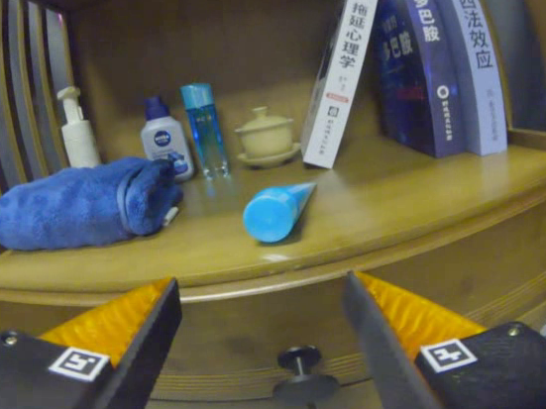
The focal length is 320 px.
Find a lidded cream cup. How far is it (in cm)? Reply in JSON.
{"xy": [267, 137], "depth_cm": 40.5}
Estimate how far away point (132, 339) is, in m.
0.085
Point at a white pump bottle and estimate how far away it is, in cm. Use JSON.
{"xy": [78, 130], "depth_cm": 40.1}
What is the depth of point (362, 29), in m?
0.318
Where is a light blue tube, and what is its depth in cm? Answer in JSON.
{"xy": [276, 211], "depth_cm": 18.7}
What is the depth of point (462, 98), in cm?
27.0
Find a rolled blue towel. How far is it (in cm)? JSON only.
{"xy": [81, 204], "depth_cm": 22.6}
